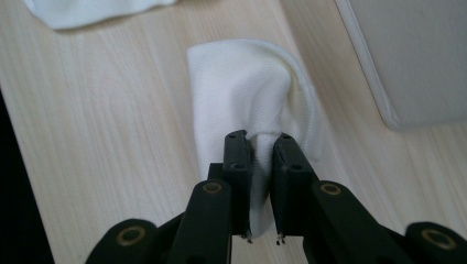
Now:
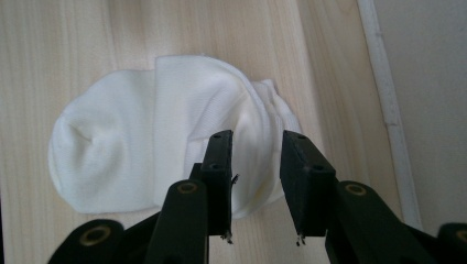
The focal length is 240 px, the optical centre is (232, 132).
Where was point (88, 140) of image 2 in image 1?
out of view
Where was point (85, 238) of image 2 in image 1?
on the gripper
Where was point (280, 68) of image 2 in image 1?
out of view
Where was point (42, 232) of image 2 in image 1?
[28, 61]
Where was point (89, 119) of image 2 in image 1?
out of view
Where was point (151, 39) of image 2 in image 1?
out of view
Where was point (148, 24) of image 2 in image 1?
out of view
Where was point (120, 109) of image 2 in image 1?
out of view
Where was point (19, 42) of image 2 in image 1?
out of view
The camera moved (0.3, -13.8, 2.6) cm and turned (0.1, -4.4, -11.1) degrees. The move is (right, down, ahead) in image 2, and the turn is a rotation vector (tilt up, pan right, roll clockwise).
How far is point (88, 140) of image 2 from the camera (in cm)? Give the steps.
In image 1: out of view, so can't triangulate
Depth by eye ≈ 15.3 cm
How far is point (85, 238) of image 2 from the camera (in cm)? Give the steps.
In image 1: it moves with the camera, so can't triangulate
Depth by eye ≈ 5.5 cm
